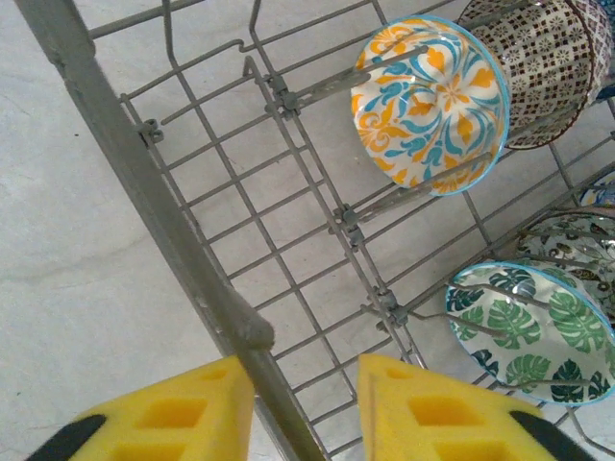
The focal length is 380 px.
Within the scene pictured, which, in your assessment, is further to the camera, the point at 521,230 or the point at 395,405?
the point at 521,230

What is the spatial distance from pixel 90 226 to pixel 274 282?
14.5 cm

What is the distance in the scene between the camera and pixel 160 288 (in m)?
0.29

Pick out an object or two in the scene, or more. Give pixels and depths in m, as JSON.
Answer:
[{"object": "green leaf bowl", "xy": [533, 331], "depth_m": 0.314}, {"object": "brown lattice bowl", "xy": [538, 67], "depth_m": 0.286}, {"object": "orange-and-teal bowl", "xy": [432, 101], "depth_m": 0.289}]

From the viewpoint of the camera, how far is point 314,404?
0.31m

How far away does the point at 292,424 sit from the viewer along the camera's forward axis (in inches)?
2.66

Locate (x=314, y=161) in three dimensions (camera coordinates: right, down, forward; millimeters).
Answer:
(11, -60, 324)

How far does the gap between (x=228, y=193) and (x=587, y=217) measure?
309 mm

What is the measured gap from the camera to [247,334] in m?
0.07

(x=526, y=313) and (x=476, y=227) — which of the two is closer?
(x=526, y=313)

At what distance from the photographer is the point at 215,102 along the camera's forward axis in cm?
30.6

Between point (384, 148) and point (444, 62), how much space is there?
0.244ft

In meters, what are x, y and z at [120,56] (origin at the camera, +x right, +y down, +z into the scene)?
(-0.140, -0.136, 0.289)

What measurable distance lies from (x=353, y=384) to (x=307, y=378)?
0.04 m

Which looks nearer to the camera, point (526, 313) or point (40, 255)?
point (40, 255)

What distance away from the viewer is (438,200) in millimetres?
356

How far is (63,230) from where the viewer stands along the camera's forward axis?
0.27m

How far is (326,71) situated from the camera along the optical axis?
331mm
